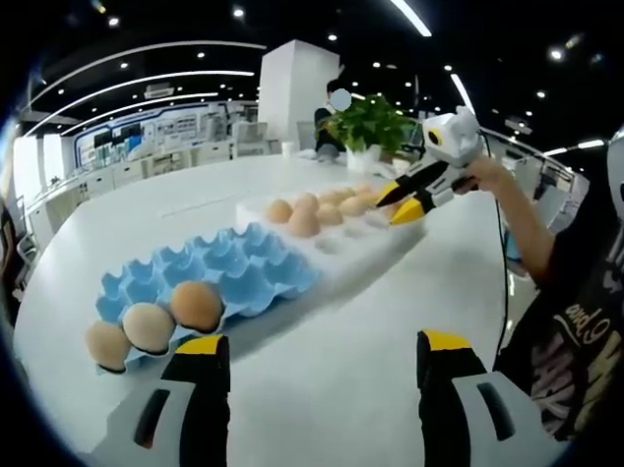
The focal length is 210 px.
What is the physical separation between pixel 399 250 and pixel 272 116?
11.367 ft

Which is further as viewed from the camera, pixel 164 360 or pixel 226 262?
pixel 226 262

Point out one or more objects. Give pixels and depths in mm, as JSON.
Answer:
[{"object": "blue egg tray", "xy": [242, 269], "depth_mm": 197}]

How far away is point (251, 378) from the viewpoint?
0.126m

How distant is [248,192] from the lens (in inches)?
20.00

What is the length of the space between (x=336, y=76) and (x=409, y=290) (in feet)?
13.152

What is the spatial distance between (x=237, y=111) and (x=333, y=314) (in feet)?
18.986

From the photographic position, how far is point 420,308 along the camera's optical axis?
0.193 m

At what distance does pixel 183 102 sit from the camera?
388.2 cm

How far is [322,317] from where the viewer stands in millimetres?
187

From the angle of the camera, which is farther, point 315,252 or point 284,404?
point 315,252

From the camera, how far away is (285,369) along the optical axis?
5.38 inches

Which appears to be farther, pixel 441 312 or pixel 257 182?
pixel 257 182

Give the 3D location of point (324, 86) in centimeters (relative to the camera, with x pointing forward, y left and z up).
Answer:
(290.9, -19.0, 252.1)

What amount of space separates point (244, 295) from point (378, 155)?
77.0cm

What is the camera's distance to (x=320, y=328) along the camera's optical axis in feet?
0.571

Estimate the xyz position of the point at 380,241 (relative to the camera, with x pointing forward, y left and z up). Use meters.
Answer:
(0.264, -0.090, -0.010)

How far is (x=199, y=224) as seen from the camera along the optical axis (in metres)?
0.344
